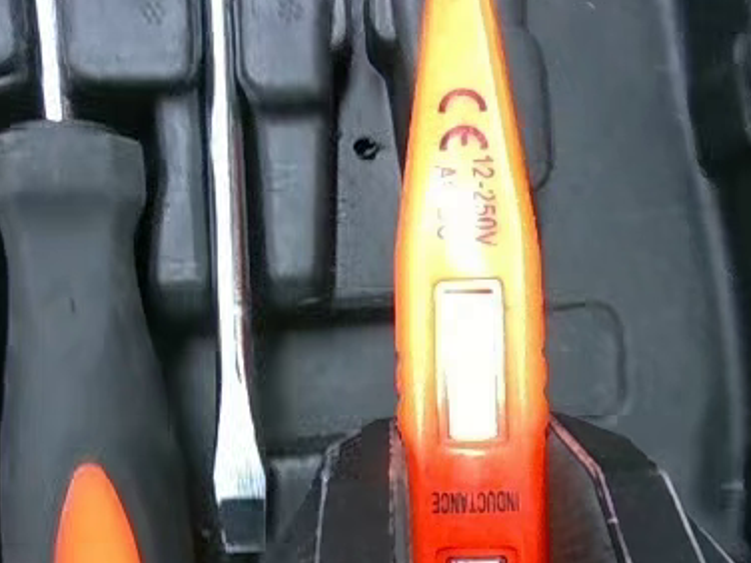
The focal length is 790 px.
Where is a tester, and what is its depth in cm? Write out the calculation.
Position in the image: (468, 206)
Edge pixels: (395, 343), (545, 337)
Size in the image = sqrt((545 - 395)^2 + (343 - 337)^2) = 150 px
True size: about 1.8 cm
Distance from the camera = focal length * true size / size in the image = 790 * 1.8 / 150 = 9.5 cm
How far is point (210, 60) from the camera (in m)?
0.112
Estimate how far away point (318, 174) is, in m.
0.116
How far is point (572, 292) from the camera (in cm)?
13.3
